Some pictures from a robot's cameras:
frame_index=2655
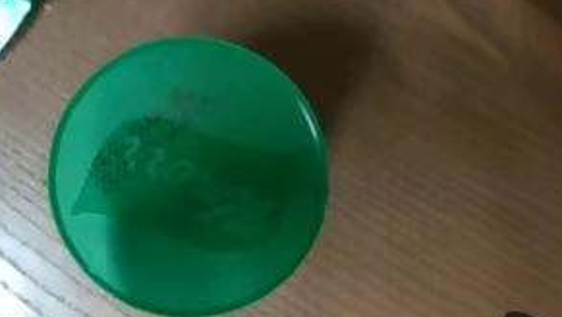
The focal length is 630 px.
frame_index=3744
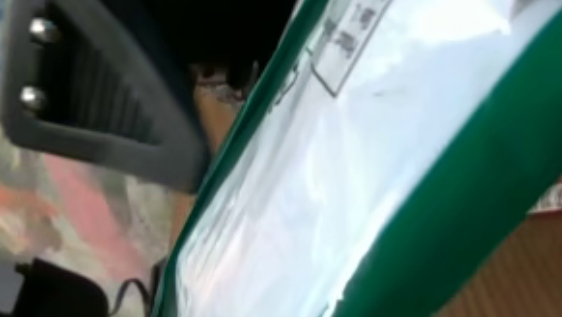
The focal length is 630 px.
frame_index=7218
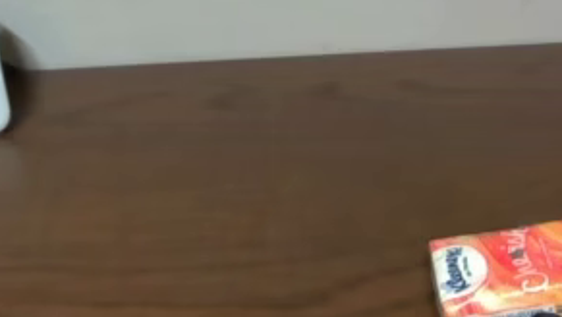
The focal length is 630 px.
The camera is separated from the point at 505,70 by 597 millimeters.
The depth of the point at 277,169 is 452 millimeters.
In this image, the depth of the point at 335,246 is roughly 382 millimeters.
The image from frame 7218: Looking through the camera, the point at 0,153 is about 465 millimeters away.
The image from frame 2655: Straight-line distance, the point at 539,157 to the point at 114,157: 165 millimeters.
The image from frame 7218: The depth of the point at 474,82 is 577 millimeters.
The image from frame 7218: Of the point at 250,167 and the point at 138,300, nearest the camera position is the point at 138,300.
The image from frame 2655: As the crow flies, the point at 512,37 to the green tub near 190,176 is 152 millimeters.
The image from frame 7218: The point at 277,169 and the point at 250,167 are 19 millimeters apart.
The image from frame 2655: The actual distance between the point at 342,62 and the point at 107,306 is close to 122 millimeters.
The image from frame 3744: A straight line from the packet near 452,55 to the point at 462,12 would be 6 millimeters long.
